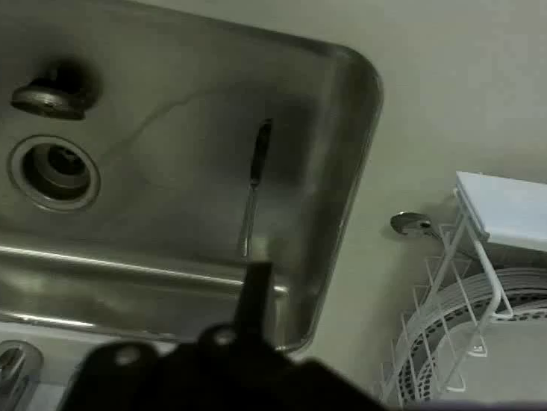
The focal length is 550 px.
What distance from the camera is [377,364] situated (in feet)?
2.274

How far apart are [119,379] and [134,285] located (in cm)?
74.0

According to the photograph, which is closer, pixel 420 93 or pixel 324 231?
pixel 420 93

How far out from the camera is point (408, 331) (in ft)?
1.974

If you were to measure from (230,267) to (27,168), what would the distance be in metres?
0.307

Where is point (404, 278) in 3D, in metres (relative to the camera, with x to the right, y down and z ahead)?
(0.149, 0.083, 0.614)

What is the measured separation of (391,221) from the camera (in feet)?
1.842

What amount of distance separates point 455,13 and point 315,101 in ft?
0.761

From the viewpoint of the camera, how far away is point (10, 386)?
2.194 ft

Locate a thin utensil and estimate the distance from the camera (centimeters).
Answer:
(257, 175), 72.7 centimeters

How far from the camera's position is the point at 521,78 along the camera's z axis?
0.481 meters

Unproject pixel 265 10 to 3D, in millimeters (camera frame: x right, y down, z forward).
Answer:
(-6, -162, 465)

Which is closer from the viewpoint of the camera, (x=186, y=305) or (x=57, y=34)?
(x=57, y=34)

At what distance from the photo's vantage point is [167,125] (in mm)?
709

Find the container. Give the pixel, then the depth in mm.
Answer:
(514, 347), 545 mm

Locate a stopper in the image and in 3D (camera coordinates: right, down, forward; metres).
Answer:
[52,96], at (-0.250, -0.123, 0.650)

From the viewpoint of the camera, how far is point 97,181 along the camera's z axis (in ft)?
2.499

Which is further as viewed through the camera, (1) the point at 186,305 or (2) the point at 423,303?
(1) the point at 186,305

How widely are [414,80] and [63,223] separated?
0.550 meters

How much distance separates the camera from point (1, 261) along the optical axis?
2.677 ft
